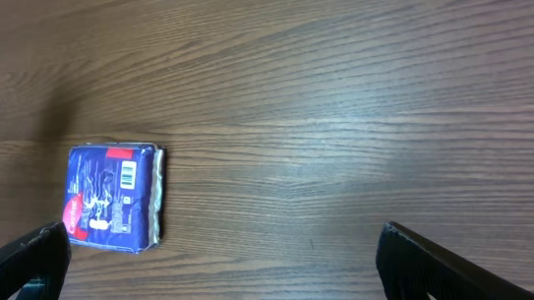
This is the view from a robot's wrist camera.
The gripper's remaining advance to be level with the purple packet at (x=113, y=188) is 10.0 inches.
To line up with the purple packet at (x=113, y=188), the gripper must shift left.
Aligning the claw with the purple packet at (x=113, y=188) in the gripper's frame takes 5.4 inches to the left and 6.7 inches down.
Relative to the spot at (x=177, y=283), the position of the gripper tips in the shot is higher.
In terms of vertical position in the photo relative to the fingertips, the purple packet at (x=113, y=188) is further up.
